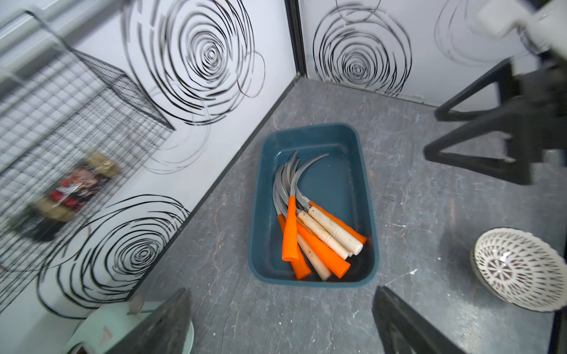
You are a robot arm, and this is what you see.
**How far does the dark teal storage box @ (x=334, y=183) sit to either side of the jaws?
[A] 13.3 centimetres left [B] 13.3 centimetres right**
B

